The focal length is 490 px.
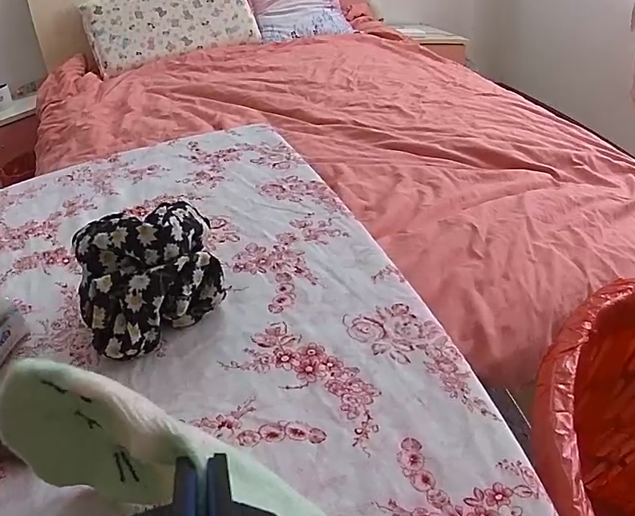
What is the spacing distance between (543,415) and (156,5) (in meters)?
2.059

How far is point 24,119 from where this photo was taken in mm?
1623

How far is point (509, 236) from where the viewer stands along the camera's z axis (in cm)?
74.9

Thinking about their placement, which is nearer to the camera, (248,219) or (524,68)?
(248,219)

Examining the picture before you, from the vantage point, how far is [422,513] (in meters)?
0.157

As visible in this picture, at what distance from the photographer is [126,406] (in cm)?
11.4

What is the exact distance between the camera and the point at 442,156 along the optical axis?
3.435 ft

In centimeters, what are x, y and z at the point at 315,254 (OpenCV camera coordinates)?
(-0.1, -0.2, 28.2)

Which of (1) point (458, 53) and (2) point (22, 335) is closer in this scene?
(2) point (22, 335)

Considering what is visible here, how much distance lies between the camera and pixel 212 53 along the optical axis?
1820 mm

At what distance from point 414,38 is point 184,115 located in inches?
56.39

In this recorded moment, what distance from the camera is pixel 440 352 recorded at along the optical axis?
22.2 cm

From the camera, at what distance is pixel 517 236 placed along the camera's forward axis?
29.63 inches

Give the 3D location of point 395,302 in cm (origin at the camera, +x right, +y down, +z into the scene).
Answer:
(4.0, 2.2, 24.9)

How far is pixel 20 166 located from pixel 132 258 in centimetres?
185.9

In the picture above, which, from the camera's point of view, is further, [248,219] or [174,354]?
[248,219]

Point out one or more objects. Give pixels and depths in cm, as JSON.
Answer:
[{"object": "bed", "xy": [446, 168], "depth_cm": 98.7}, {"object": "green sock", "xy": [93, 432], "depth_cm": 12.1}, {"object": "table", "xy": [366, 392], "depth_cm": 20.2}]

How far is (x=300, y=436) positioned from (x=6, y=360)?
157mm
